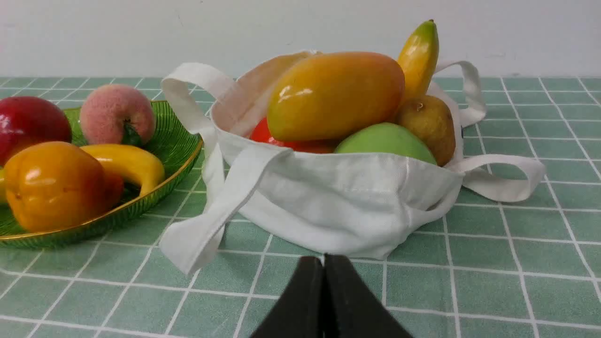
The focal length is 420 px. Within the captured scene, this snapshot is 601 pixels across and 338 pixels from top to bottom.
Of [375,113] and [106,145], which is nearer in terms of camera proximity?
[375,113]

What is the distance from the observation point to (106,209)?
0.341 metres

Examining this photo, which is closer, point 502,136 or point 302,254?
point 302,254

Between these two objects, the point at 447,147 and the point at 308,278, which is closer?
the point at 308,278

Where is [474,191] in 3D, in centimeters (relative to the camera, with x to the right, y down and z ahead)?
(14.8, 1.3, 38.2)

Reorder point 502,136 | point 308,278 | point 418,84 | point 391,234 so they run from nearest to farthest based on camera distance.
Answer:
point 308,278, point 391,234, point 418,84, point 502,136

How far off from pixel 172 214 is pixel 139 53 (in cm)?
37.3

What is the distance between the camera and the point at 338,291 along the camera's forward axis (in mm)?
94

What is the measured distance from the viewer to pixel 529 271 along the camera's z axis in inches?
12.09

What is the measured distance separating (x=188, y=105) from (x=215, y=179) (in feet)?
0.258

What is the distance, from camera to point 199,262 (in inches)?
9.74

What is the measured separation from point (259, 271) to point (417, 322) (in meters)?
0.114

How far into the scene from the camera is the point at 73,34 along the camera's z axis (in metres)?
0.635

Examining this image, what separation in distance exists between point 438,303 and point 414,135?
0.408ft

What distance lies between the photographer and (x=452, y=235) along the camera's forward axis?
1.115ft

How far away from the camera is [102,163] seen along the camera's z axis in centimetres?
37.1

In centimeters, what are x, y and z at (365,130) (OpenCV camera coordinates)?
(3.9, -3.3, 30.0)

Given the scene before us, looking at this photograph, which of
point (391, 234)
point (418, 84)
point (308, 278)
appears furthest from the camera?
point (418, 84)

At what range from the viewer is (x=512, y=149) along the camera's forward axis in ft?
1.438

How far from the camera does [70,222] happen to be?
32.0 centimetres

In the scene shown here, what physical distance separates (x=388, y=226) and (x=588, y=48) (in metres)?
0.452

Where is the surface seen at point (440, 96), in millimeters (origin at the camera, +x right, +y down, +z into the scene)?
(121, -74, 397)

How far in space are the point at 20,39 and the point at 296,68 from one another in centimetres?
58.0
